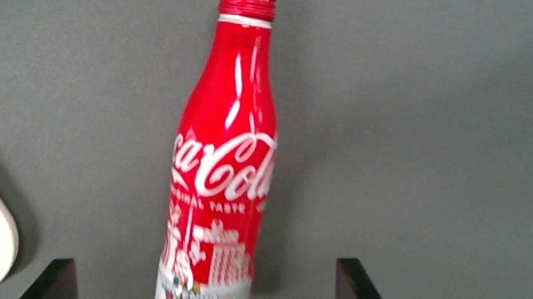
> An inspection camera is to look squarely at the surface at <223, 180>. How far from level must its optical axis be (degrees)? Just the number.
87
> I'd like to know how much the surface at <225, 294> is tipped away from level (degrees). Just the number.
25
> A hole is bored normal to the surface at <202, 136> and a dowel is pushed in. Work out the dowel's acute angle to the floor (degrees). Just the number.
66
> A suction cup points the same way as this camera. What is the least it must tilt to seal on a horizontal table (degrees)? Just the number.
14
